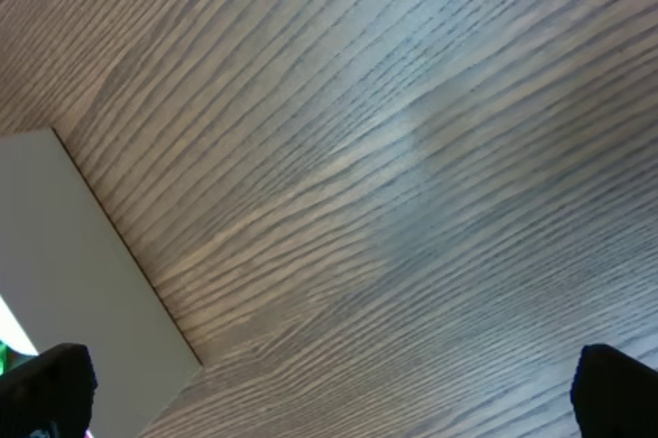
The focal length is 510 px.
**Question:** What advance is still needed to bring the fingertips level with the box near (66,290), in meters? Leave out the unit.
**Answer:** 0.159

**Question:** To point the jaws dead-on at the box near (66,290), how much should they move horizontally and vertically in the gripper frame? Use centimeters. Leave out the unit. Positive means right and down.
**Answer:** (-14.6, 9.8)

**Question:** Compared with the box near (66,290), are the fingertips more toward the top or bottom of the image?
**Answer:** bottom

